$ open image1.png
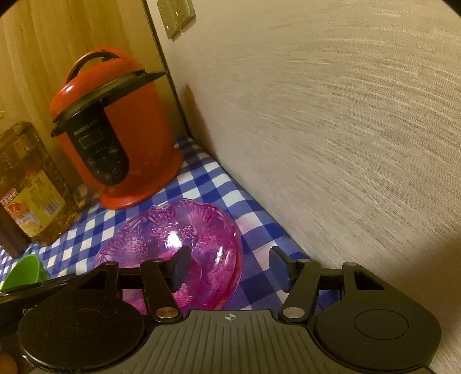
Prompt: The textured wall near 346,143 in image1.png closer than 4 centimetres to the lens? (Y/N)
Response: N

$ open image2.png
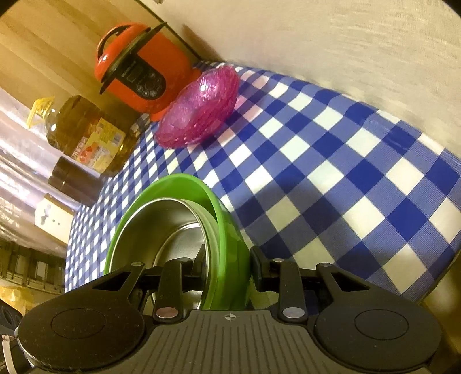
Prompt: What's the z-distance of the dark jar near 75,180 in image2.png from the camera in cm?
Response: 57.7

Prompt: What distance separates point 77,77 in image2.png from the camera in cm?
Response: 48.1

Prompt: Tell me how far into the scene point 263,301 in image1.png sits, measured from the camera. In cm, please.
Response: 18.4

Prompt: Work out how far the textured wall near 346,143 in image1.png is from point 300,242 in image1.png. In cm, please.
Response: 14.0

